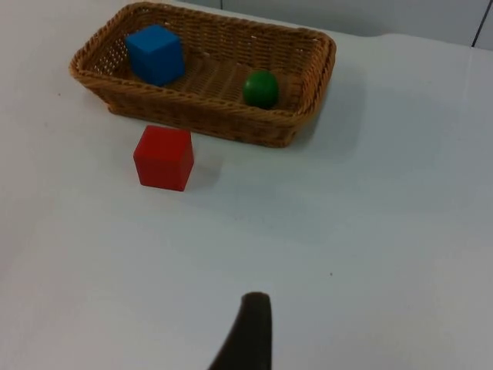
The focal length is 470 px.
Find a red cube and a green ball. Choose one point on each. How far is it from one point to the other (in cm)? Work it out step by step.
Red cube: pixel (163, 154), depth ≈ 48.4 cm
Green ball: pixel (260, 88), depth ≈ 55.4 cm
Offset in the image plane ≈ 13.3 cm
Depth offset = 55.4 - 48.4 = 7.0 cm
Straight-line distance = √(offset in the image plane² + depth offset²) = √(13.3² + 7.0²) = 15.0 cm
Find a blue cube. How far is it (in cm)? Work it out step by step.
Pixel: (155, 48)
Edge pixels: (130, 62), (181, 49)
Size in pixels = √((181 - 130)² + (62 - 49)²) = 53 px
Physical size ≈ 6.7 cm
Depth = focal length · physical size / size in pixels = 470 · 6.7 / 53 = 59.4 cm
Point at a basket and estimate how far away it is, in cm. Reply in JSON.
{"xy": [225, 48], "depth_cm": 64.8}
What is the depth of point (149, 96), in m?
0.52
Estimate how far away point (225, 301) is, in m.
0.43
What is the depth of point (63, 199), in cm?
50.7
